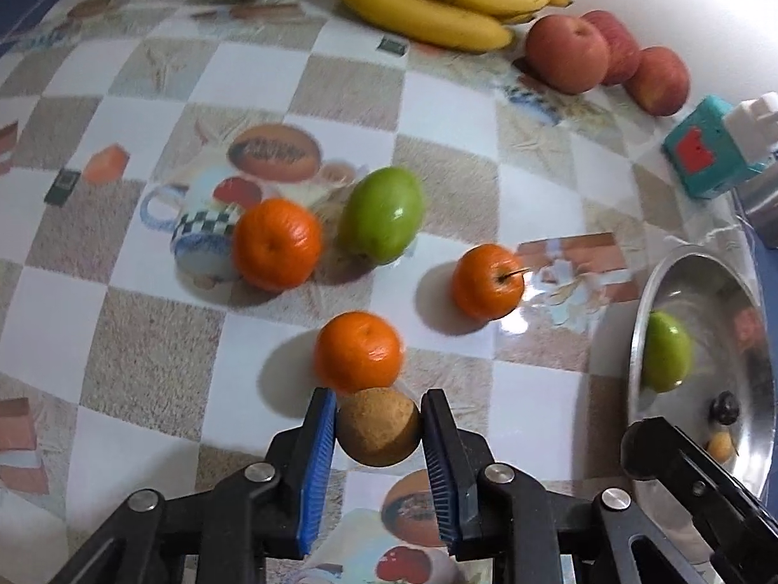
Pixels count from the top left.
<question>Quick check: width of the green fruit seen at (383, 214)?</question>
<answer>3.3 cm wide.</answer>
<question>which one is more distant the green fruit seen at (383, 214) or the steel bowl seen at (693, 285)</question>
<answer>The steel bowl is more distant.</answer>
